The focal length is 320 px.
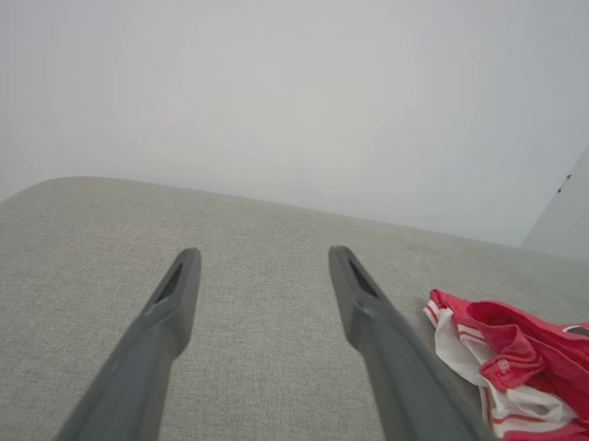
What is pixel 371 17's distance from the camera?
0.52 m

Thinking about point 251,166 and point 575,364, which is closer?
point 575,364

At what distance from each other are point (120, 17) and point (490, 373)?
0.65 m

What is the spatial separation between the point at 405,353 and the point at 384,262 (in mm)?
322

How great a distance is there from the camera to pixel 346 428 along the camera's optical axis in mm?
226

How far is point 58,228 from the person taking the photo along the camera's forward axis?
0.33 meters

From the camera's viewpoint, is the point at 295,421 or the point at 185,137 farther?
the point at 185,137

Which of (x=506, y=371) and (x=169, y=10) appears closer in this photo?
(x=506, y=371)

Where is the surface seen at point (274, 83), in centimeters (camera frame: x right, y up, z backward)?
(-3.4, 24.3, -55.6)

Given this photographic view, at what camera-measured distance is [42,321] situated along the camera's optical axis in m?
0.23

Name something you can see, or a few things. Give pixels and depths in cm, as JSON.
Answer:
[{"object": "garment", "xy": [543, 368], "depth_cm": 23.8}]

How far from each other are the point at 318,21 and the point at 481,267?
1.449 ft

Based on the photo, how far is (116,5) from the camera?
0.46m

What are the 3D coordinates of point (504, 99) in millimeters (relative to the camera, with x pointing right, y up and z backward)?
(397, 229, -618)

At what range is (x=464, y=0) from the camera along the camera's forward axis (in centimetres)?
52.3

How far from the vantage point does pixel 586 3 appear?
54.5 centimetres

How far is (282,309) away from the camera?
0.962 feet

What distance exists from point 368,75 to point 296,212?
0.30 meters
